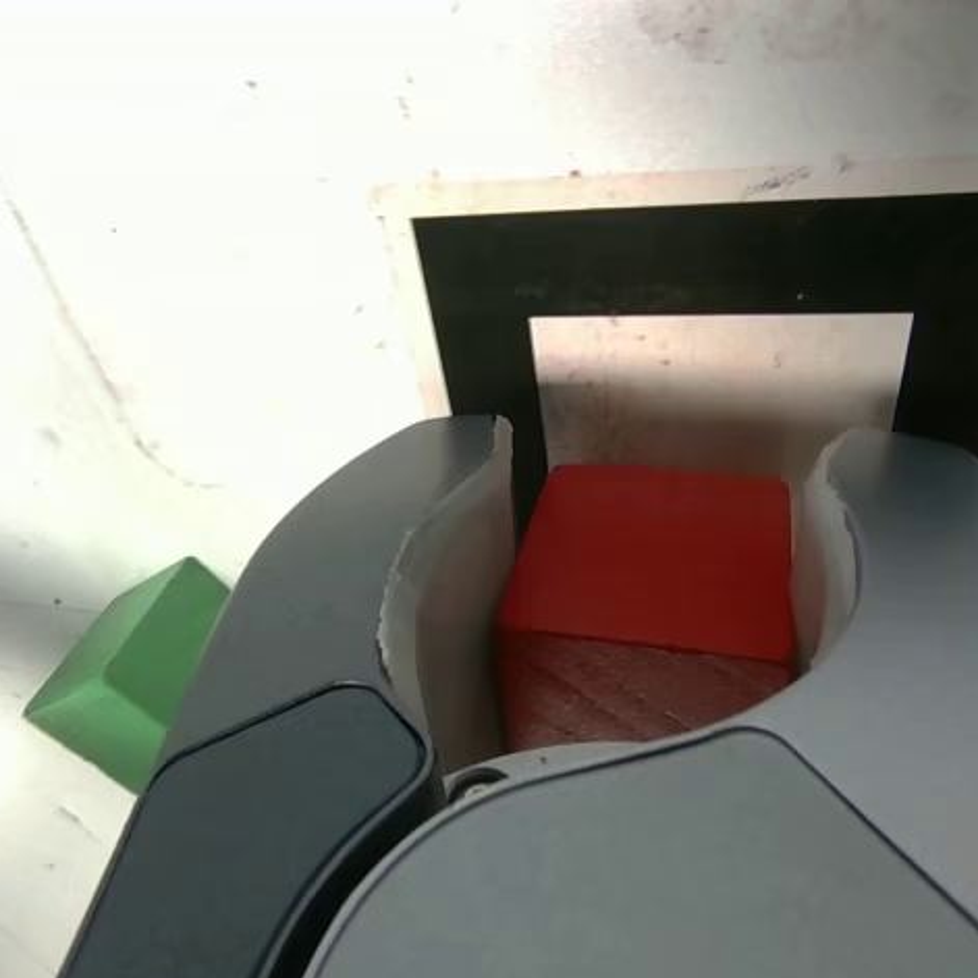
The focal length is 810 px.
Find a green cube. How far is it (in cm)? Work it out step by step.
Pixel: (131, 665)
Edge pixels: (78, 756), (207, 570)
Size in the image = sqrt((207 - 78)^2 + (756 - 570)^2) = 226 px
Actual size ≈ 5.5 cm
Distance = focal length * actual size / size in the image = 810 * 5.5 / 226 = 19.7 cm
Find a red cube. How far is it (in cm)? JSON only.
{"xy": [650, 592], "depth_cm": 11.4}
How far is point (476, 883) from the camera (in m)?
0.06
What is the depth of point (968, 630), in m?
0.07
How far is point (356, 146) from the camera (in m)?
0.13
